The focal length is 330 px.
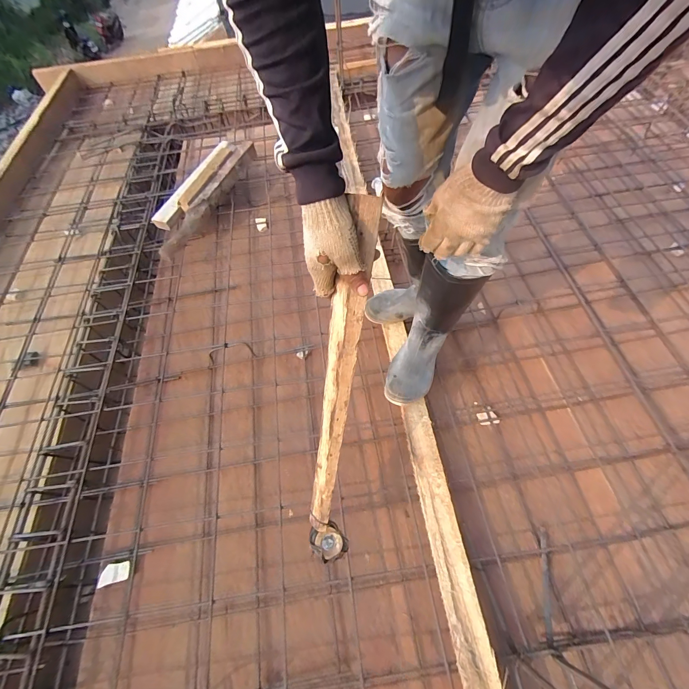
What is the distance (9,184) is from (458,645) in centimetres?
213.4

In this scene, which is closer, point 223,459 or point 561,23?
point 561,23

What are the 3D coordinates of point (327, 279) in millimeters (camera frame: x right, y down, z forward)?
(-23, -89, 454)

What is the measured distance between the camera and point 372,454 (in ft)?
2.85

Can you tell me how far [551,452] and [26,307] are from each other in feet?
5.70

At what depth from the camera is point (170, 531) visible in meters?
0.81

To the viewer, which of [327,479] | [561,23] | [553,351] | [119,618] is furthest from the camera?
[553,351]

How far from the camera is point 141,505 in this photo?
0.84 metres

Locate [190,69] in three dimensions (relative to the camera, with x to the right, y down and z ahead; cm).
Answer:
(-99.2, -176.9, 214.5)

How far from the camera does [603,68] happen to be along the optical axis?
247 mm

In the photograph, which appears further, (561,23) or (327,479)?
(327,479)

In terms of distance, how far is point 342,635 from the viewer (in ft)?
2.30

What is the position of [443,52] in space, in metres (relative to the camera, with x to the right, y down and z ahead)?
(0.131, -0.386, 0.440)

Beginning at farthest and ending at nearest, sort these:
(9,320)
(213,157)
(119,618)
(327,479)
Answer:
(213,157) > (9,320) > (119,618) > (327,479)

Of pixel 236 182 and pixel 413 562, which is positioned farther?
pixel 236 182

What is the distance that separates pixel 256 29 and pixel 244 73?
2.31 metres

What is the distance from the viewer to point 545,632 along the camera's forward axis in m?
0.67

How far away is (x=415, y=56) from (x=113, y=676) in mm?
1231

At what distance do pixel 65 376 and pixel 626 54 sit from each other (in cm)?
129.2

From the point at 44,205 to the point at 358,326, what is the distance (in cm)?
169.5

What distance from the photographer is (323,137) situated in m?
0.38

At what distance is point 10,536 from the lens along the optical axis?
76.6cm

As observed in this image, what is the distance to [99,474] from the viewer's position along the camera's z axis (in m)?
0.85
